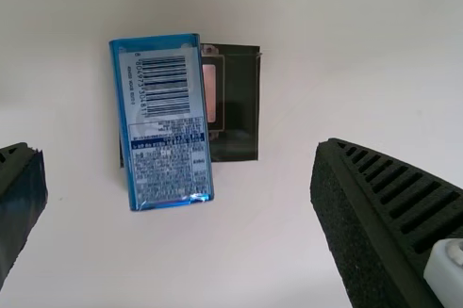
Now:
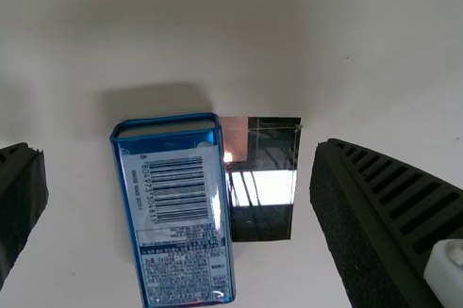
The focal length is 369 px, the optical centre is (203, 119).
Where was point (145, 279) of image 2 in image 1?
[134, 175]
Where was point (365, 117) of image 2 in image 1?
[309, 48]
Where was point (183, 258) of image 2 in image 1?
[169, 153]
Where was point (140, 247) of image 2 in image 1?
[131, 141]
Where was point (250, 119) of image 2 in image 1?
[220, 46]
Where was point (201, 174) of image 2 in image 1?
[184, 71]
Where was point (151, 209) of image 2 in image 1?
[142, 103]
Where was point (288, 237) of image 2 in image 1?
[256, 158]
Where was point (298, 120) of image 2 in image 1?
[258, 48]
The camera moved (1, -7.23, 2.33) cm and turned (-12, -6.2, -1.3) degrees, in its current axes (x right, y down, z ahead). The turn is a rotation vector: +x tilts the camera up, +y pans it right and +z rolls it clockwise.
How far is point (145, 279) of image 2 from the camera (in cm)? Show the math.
Match in image 1: (134, 175)
Lens distortion: small
Without the rotation = (134, 175) rotated by (12, 6.2, 1.3) degrees = (175, 96)
Disparity in y = 96 - 279 = -183 px
Pixels from centre = 96 - 119 = -23 px
Depth = (focal length * move down - pixels from centre * move ahead) / disparity = (369 * (-7.23) - (-23) * 2.33) / (-183) = (-2667.87 - (-53.59)) / (-183) = -2614.28 / (-183) = 14.3 cm
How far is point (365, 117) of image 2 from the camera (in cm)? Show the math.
Match in image 1: (309, 48)
Lens distortion: small
Without the rotation = (309, 48) rotated by (12, 6.2, 1.3) degrees = (365, -38)
Disparity in y = -38 - 117 = -155 px
Pixels from centre = -38 - 119 = -157 px
Depth = (focal length * move down - pixels from centre * move ahead) / disparity = (369 * (-7.23) - (-157) * 2.33) / (-155) = (-2667.87 - (-365.81)) / (-155) = -2302.06 / (-155) = 14.9 cm
